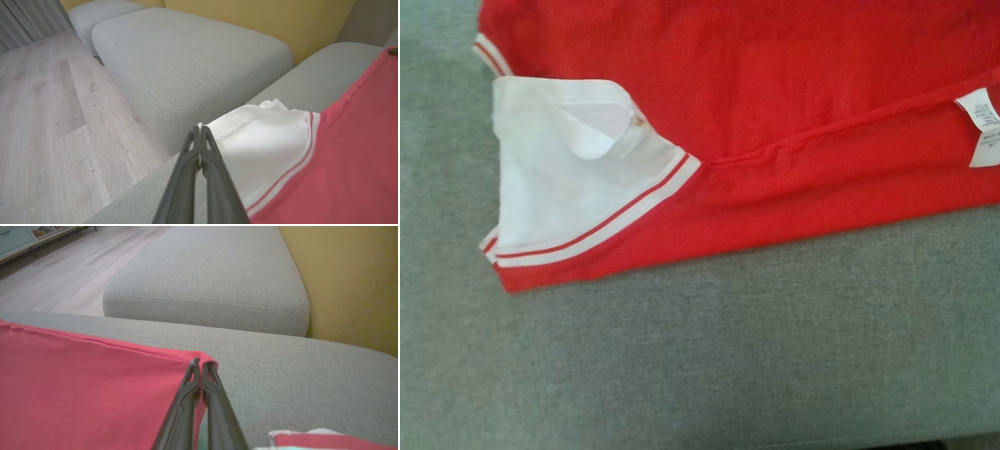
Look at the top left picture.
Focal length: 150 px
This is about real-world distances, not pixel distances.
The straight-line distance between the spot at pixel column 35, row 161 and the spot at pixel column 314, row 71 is 1.194 metres.
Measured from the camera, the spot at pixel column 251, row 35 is 0.590 metres away.
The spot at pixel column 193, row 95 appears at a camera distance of 0.396 metres.
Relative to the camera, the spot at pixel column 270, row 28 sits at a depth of 0.617 metres.
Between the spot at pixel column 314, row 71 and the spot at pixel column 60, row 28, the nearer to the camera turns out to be the spot at pixel column 314, row 71.
